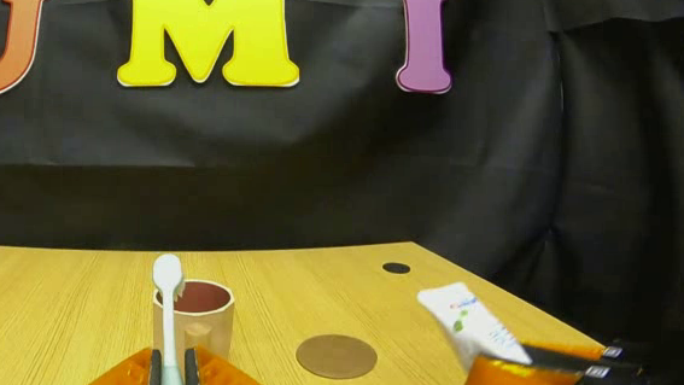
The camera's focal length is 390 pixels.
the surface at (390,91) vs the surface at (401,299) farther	The surface at (390,91).
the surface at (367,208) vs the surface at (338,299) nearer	The surface at (338,299).
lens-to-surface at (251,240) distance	0.713 m.
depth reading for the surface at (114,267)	0.528 m.
